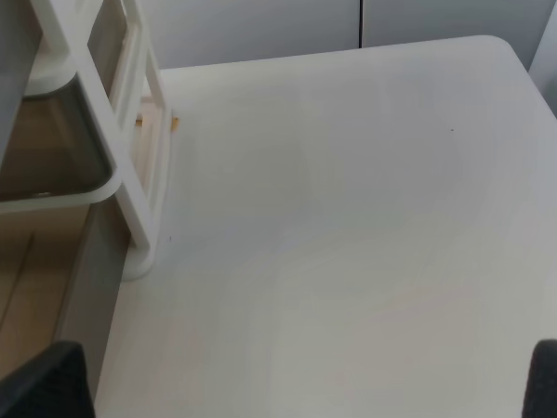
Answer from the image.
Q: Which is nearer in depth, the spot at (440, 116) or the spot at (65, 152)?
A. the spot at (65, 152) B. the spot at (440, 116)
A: A
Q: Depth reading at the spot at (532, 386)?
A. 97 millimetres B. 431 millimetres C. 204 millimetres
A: A
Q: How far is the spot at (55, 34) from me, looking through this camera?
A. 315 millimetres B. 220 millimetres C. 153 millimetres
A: A
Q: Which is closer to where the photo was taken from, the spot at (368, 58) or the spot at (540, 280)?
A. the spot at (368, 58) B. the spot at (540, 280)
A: B
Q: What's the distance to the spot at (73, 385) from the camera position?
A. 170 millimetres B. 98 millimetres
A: B
